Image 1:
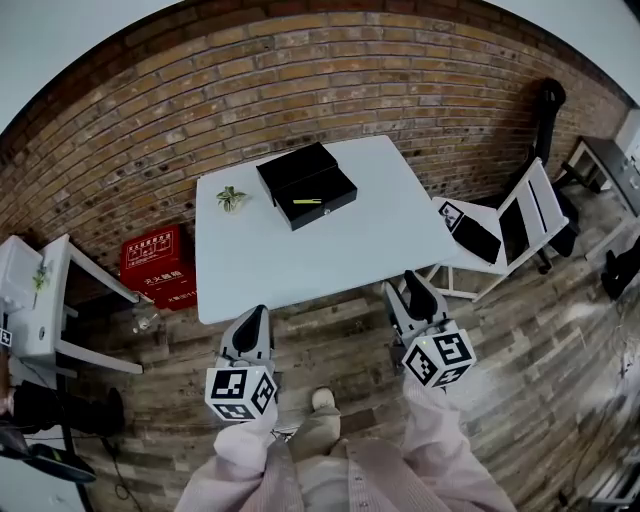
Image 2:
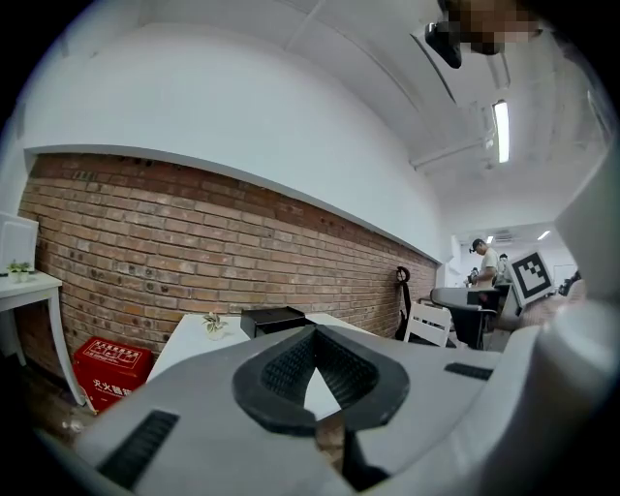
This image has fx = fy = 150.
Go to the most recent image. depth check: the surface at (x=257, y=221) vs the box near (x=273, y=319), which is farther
the surface at (x=257, y=221)
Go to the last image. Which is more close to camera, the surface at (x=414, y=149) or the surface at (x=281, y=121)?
the surface at (x=281, y=121)
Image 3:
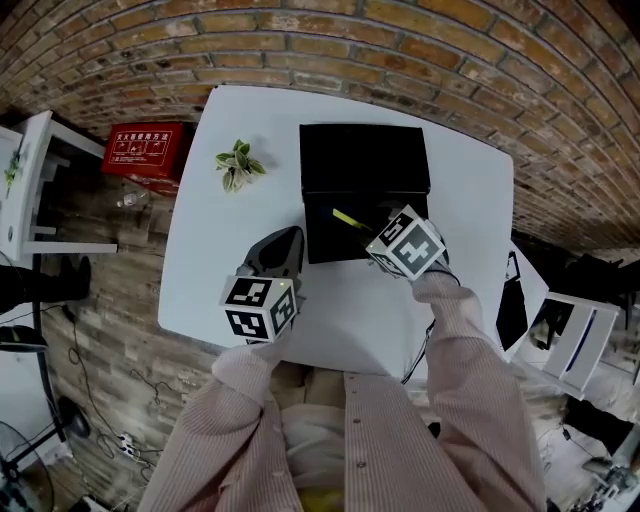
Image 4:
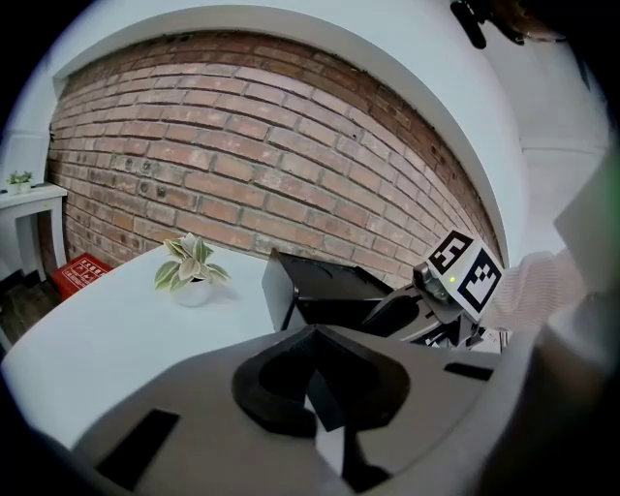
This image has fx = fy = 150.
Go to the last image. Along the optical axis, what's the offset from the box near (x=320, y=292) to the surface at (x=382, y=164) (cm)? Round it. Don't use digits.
twenty-one centimetres
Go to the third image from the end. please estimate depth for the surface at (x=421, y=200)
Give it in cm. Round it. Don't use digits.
one hundred ninety-two centimetres
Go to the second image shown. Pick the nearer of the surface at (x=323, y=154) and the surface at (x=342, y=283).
the surface at (x=323, y=154)
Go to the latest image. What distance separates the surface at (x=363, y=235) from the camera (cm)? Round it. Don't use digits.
forty-six centimetres
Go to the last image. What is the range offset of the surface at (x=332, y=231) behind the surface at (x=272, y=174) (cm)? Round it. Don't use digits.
eight centimetres
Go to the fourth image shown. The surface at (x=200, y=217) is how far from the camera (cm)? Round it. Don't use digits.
thirty-four centimetres
